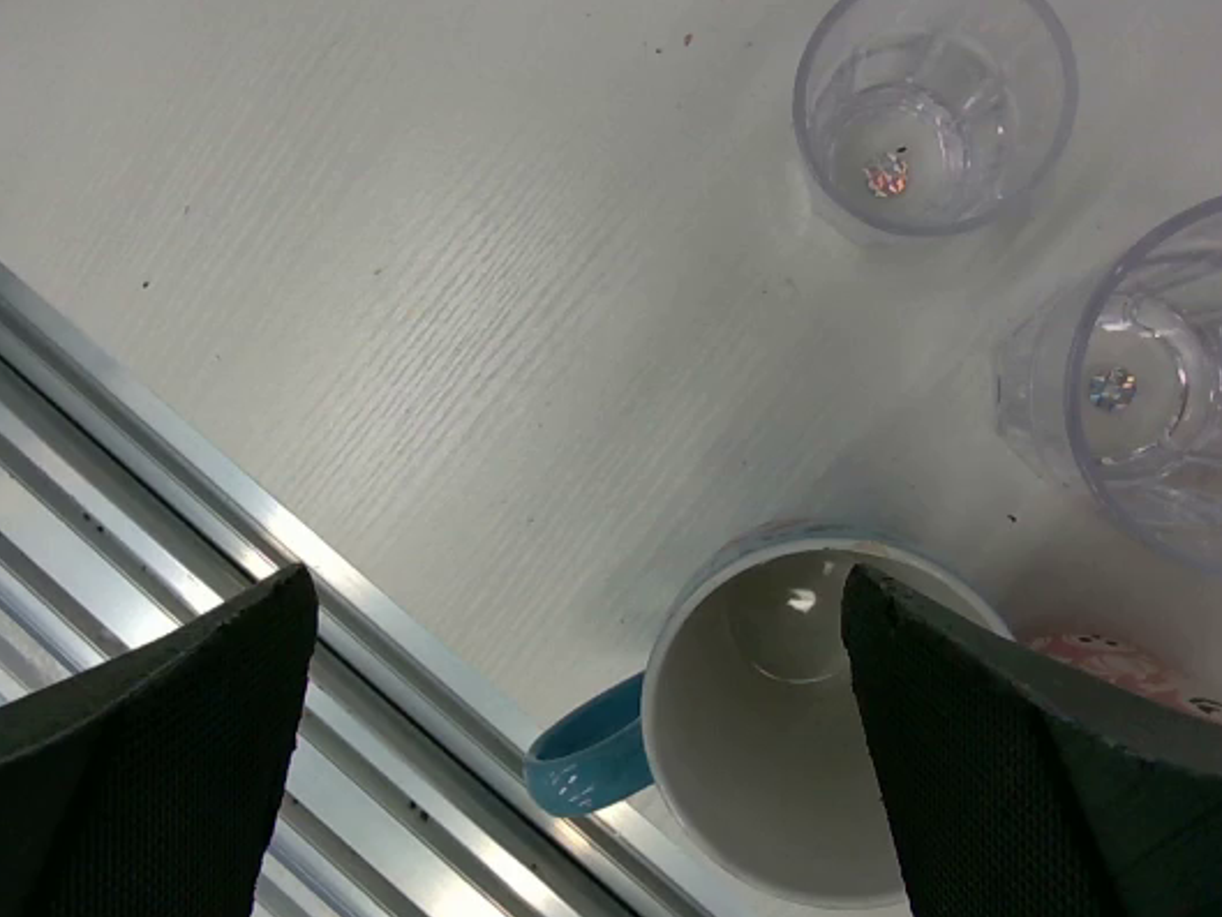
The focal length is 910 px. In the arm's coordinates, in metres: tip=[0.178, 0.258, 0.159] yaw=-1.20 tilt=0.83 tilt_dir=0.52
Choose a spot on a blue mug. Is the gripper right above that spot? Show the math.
Blue mug: at (811, 735)
Spot straight below the gripper: (654, 503)
Error right in the picture ≈ 0.047 m
Error up in the picture ≈ -0.064 m
Picture right, in the arm's axes = (cos(yaw), sin(yaw)) = (cos(-1.20), sin(-1.20)) = (0.362, -0.932)
Picture up, in the arm's axes = (-sin(yaw), cos(yaw)) = (0.932, 0.362)
Move = error right × picture right + error up × picture up = 0.047 × (0.362, -0.932) + (-0.064) × (0.932, 0.362) = (-0.043, -0.067) m
New position = tip + move = (0.178, 0.258) + (-0.043, -0.067) = (0.135, 0.191) m
Distance to move = √((-0.043)² + (-0.067)²) = 0.080 m
Lined up (within 0.02 m)? 0.080 ≥ 0.02, so no
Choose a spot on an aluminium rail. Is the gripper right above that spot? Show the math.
Aluminium rail: at (199, 527)
Spot straight below the gripper: (654, 503)
Error right in the picture ≈ -0.167 m
Error up in the picture ≈ -0.010 m
Picture right, in the arm's axes = (cos(yaw), sin(yaw)) = (cos(-1.20), sin(-1.20)) = (0.362, -0.932)
Picture up, in the arm's axes = (-sin(yaw), cos(yaw)) = (0.932, 0.362)
Move = error right × picture right + error up × picture up = -0.167 × (0.362, -0.932) + (-0.010) × (0.932, 0.362) = (-0.070, 0.152) m
New position = tip + move = (0.178, 0.258) + (-0.070, 0.152) = (0.108, 0.410) m
Distance to move = √((-0.070)² + 0.152²) = 0.167 m
Lined up (within 0.02 m)? 0.167 ≥ 0.02, so no
